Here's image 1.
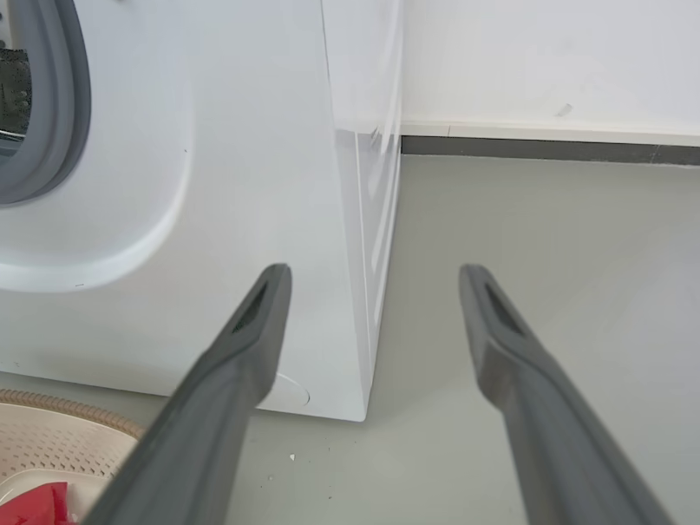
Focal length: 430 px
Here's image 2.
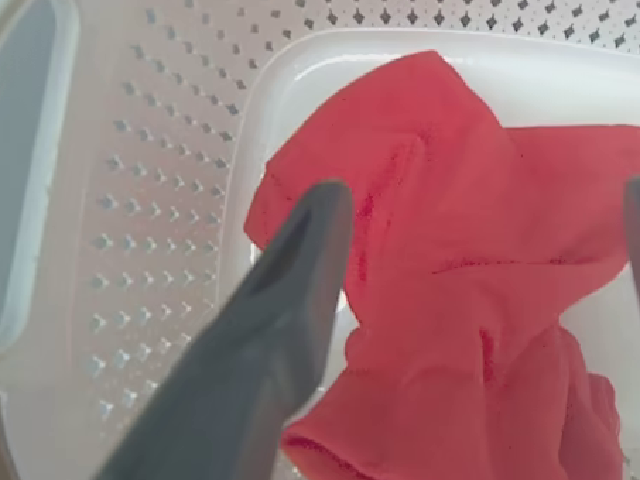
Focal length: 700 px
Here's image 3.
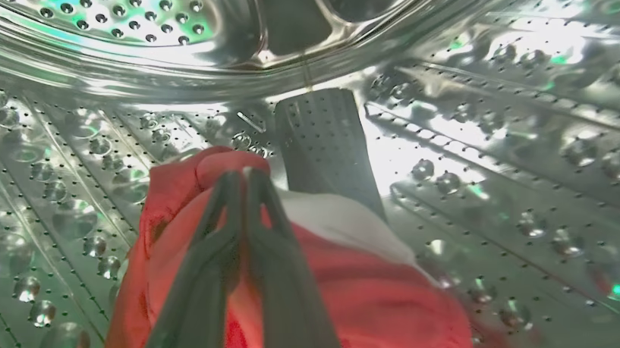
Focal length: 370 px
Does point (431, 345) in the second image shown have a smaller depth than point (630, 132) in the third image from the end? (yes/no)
Yes
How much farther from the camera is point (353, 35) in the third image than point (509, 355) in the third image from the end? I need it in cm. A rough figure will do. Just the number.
24
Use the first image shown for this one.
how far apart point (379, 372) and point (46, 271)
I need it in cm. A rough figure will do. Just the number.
38
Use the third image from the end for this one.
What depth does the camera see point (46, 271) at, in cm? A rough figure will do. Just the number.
38
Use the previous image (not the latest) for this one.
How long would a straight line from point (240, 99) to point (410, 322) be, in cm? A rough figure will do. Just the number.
16
